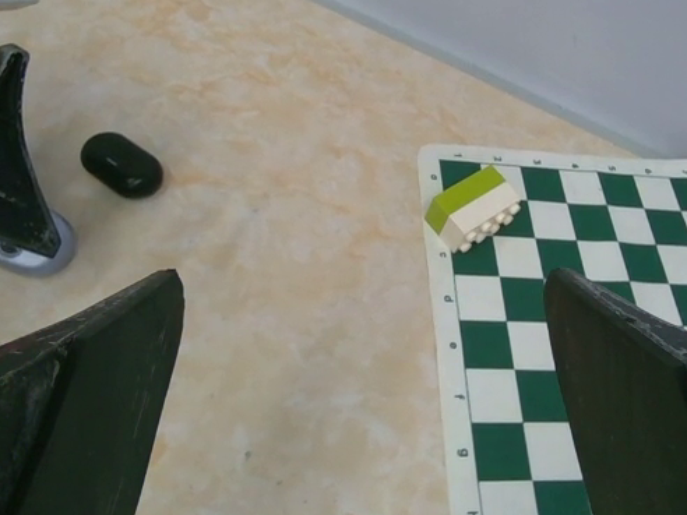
Q1. What's the black pod @ [126, 168]'s width?
A1. 3.8 cm

Q2. What's the depth of the black pod @ [126, 168] in this frame?
A2. 44.8 cm

Q3. From the image, estimate how long the black pod @ [126, 168] really is.
A3. 6.5 cm

